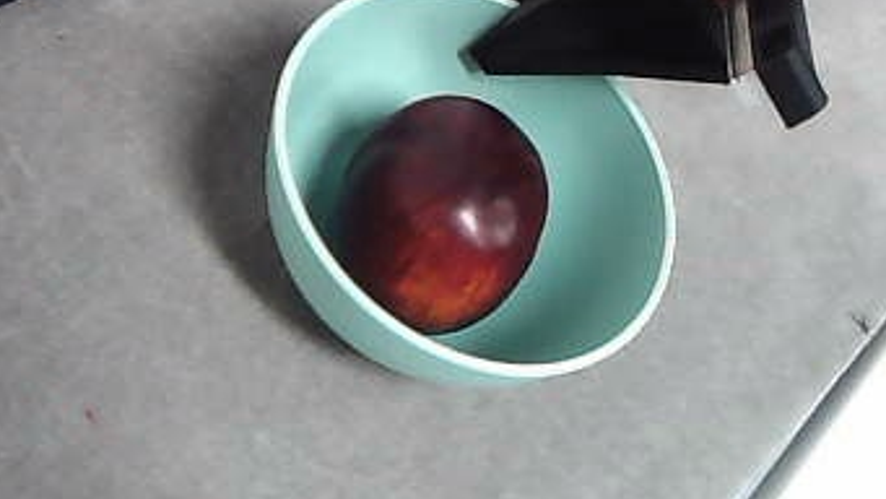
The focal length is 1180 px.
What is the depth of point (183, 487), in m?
0.31
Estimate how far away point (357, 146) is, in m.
0.33
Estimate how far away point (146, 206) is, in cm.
33.3
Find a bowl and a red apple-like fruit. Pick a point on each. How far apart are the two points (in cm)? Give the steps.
Bowl: pixel (388, 48), depth ≈ 35.0 cm
Red apple-like fruit: pixel (440, 227), depth ≈ 31.0 cm
Gap in the image plane ≈ 5.9 cm
Depth gap = 35.0 − 31.0 = 4.0 cm
Distance = √(gap in the image plane² + depth gap²) = √(5.9² + 4.0²) = 7.1 cm
